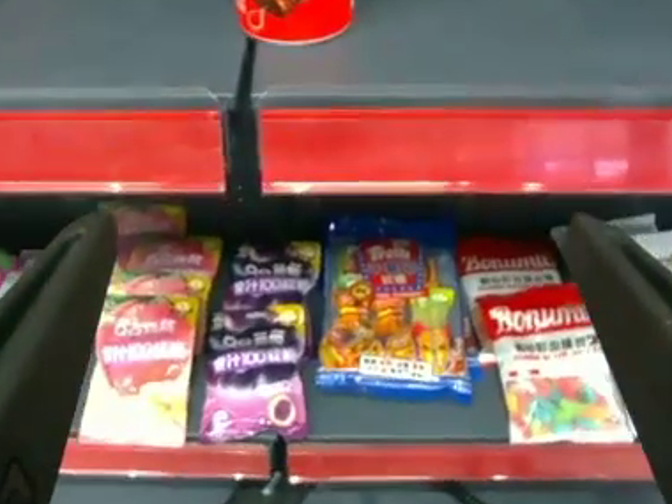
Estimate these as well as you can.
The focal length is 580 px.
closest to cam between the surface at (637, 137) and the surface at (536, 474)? The surface at (637, 137)
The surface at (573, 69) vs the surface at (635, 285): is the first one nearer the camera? No
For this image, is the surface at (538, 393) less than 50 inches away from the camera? Yes
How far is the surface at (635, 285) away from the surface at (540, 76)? 8.3 inches
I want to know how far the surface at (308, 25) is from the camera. 12.0 inches
